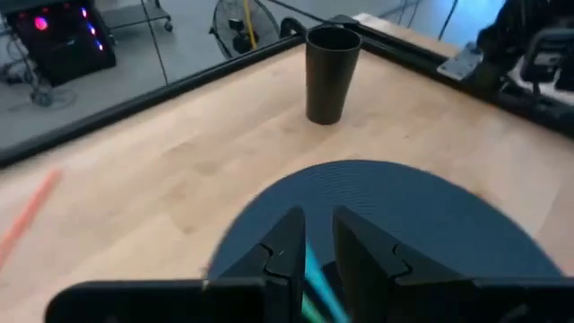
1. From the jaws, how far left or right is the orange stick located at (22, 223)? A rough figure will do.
Left by 33 centimeters.
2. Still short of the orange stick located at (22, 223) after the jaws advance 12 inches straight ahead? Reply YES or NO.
NO.
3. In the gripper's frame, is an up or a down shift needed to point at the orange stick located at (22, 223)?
Down.
